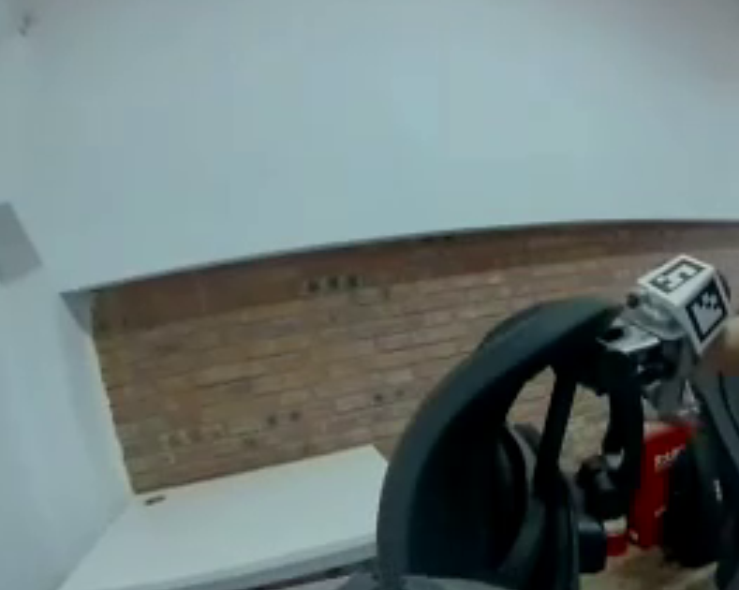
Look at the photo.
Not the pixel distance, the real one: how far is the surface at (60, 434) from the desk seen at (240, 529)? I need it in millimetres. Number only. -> 613
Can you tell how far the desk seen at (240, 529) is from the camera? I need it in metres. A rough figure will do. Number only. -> 0.86
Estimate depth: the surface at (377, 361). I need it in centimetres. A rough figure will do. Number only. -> 142
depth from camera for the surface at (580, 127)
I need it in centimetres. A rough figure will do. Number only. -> 163
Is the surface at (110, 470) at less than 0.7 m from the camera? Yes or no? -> no
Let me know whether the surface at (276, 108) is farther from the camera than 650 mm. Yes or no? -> yes
